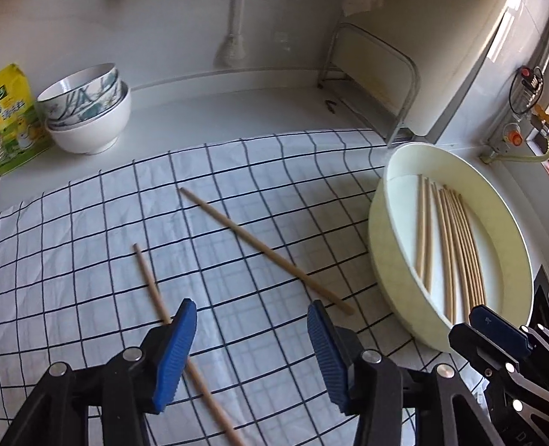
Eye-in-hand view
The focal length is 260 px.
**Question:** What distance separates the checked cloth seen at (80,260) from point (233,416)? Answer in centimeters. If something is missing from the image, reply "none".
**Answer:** 22.8cm.

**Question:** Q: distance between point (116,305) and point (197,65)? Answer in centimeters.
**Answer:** 39.9cm.

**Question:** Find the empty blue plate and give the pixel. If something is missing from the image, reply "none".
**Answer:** none

